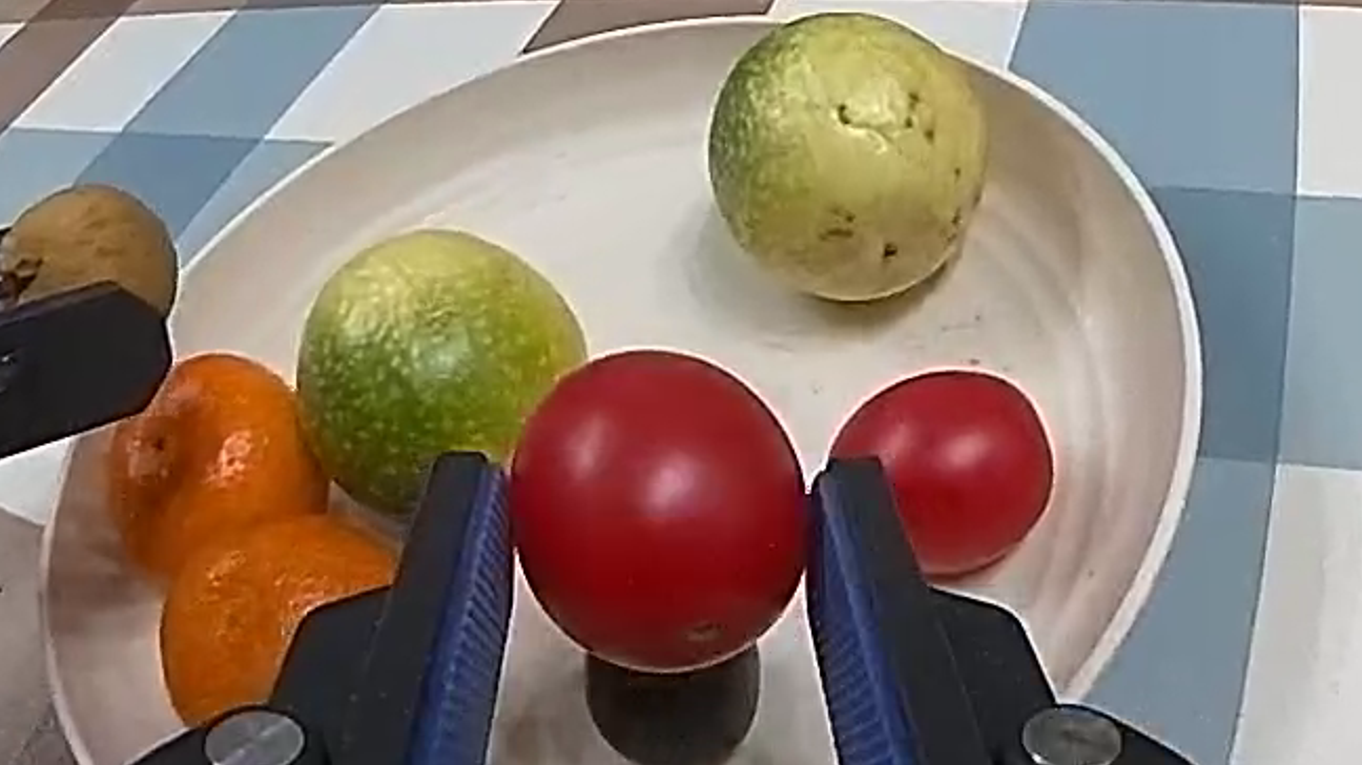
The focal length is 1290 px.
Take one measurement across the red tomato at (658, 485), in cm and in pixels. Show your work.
Actual span ~ 3.4 cm
Edge pixels: (658, 352), (658, 675)
Span in pixels = 675 - 352 = 323 px
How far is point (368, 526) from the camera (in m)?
0.208
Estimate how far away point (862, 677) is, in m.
0.093
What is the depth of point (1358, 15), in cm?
25.8
